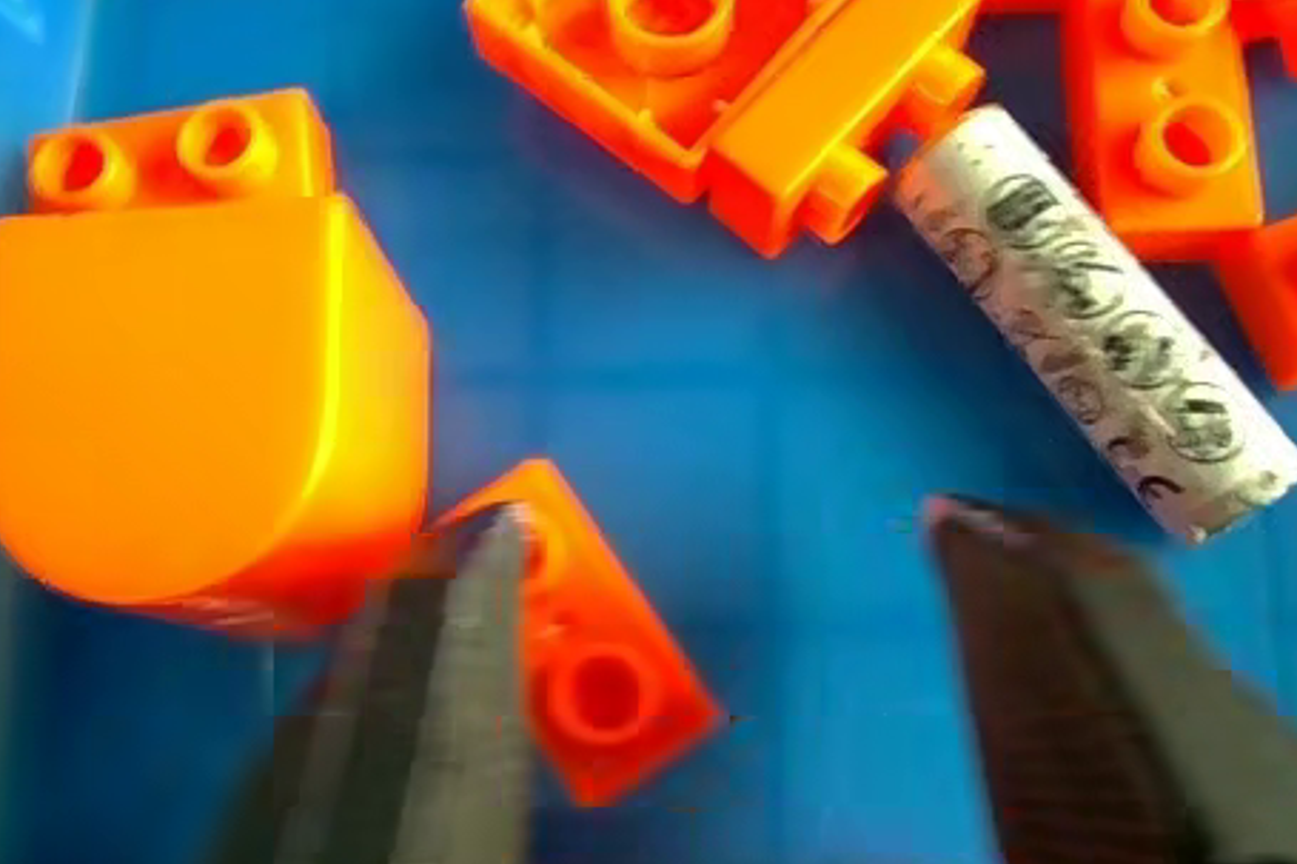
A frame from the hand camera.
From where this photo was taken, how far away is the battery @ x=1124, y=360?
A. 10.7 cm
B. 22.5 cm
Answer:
A
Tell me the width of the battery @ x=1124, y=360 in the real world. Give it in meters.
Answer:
0.014 m
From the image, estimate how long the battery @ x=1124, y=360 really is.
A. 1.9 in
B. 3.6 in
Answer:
A
